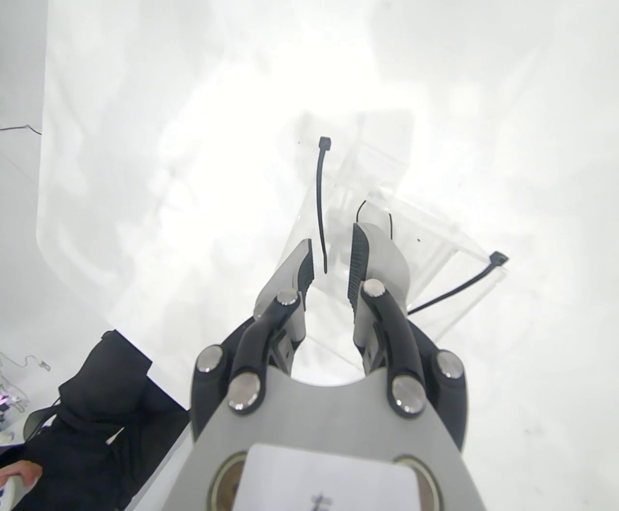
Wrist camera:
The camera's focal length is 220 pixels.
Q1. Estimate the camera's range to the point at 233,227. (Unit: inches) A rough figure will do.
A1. 7 inches

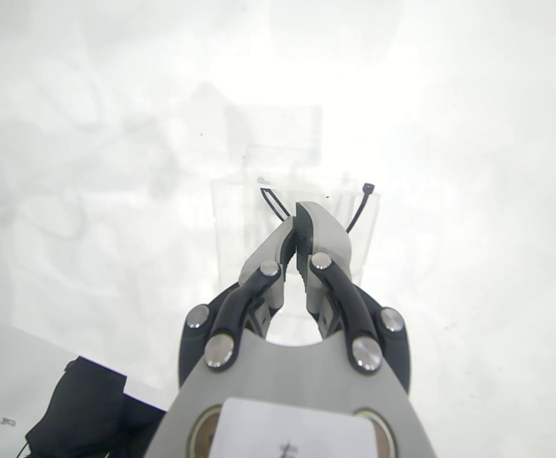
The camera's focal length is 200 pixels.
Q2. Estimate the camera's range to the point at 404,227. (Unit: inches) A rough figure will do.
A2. 6 inches

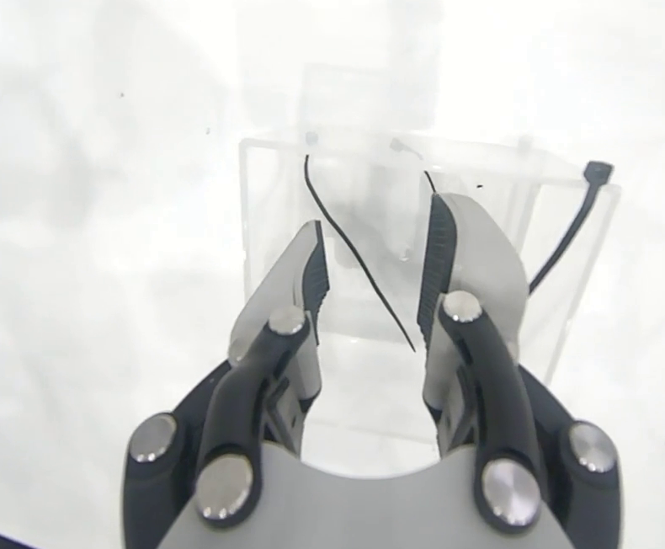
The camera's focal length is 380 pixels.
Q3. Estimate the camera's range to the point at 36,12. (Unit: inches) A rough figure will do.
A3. 5 inches

